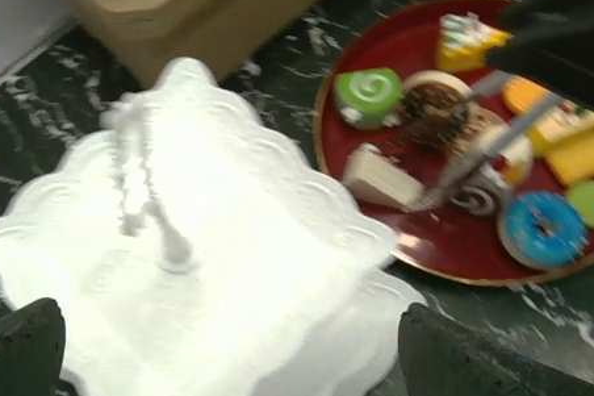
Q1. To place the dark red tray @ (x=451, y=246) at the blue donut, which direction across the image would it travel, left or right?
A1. Right.

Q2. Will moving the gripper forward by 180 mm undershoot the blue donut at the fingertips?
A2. Yes.

